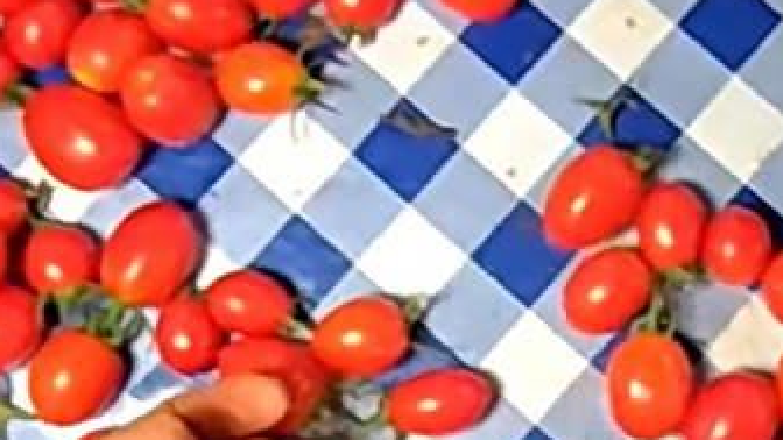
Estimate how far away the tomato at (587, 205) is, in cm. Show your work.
Edge pixels: (591, 147), (591, 248)
Physical size ≈ 3.0 cm
Apparent size = 248 − 147 = 101 px
Focal length ≈ 1450 px
Depth = focal length × physical size ÷ apparent size = 1450 × 3.0 ÷ 101 = 43.1 cm
